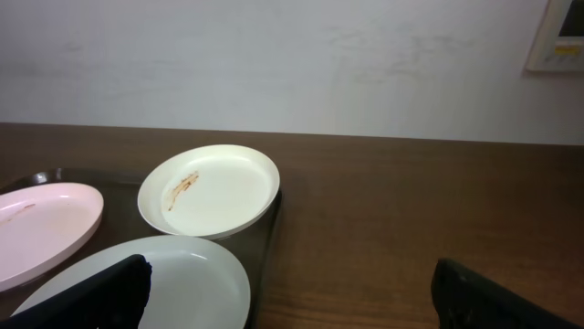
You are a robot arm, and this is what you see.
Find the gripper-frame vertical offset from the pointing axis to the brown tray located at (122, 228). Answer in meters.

You'd move 0.158 meters down.

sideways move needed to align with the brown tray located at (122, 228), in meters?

Maybe 0.213 meters left.

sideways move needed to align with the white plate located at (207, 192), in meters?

Maybe 0.119 meters left.

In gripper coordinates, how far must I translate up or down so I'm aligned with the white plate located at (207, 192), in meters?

You'd move 0.141 meters down.

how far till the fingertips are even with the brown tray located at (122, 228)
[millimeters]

232 millimeters along the approach axis.

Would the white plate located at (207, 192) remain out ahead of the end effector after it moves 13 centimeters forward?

Yep.

